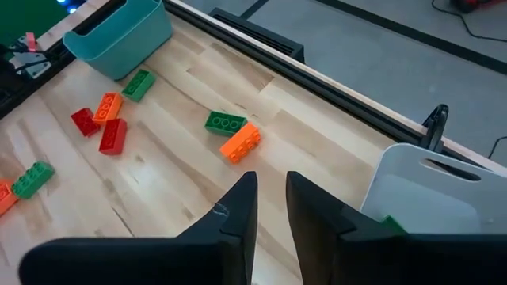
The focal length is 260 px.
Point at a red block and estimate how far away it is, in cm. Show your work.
Position in the image: (115, 130)
Endpoints: (109, 154), (116, 119)
Span in pixels = √((116 - 109)² + (154 - 119)²) = 36 px
True span ≈ 6.7 cm
Depth = focal length × true span / span in pixels = 260 × 6.7 / 36 = 48.4 cm
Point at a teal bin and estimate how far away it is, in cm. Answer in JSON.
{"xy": [127, 36], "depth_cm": 49.3}
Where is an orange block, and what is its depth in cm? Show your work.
Position in the image: (243, 142)
Endpoints: (226, 157), (257, 129)
Span in pixels = √((257 - 226)² + (157 - 129)²) = 42 px
True span ≈ 6.2 cm
Depth = focal length × true span / span in pixels = 260 × 6.2 / 42 = 38.4 cm
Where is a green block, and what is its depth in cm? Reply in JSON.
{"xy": [139, 84], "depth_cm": 50.5}
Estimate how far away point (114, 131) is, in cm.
46.3
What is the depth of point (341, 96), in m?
0.402
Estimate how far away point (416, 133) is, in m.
0.352
